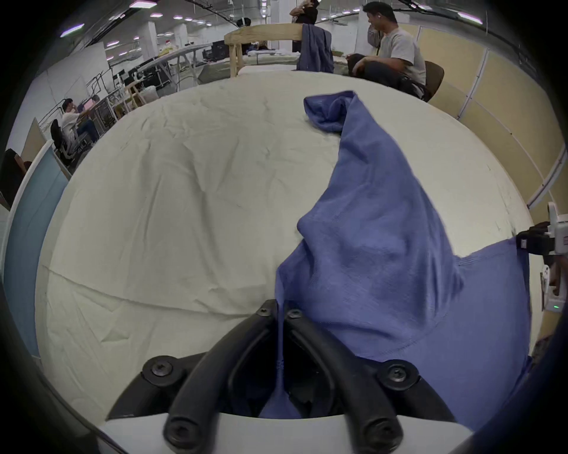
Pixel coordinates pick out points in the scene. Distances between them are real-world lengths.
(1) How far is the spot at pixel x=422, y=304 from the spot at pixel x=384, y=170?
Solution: It comes to 16.4 cm.
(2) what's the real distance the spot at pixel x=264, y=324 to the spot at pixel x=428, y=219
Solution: About 21.4 cm apart.
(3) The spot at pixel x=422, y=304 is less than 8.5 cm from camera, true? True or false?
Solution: false
